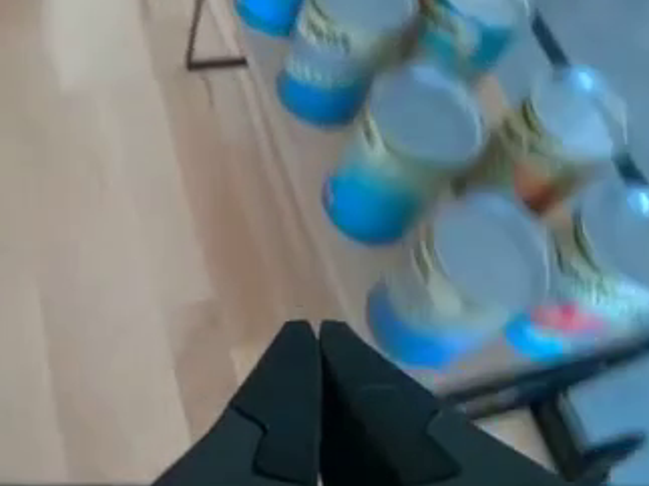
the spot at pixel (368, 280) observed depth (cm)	42.6
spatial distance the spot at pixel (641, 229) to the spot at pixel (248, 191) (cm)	33.6
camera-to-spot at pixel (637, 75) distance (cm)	218.9
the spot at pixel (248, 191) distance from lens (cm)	60.7
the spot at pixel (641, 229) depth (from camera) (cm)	38.0
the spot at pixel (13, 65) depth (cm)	59.2
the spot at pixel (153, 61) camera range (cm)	64.5
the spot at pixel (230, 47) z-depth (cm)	68.2
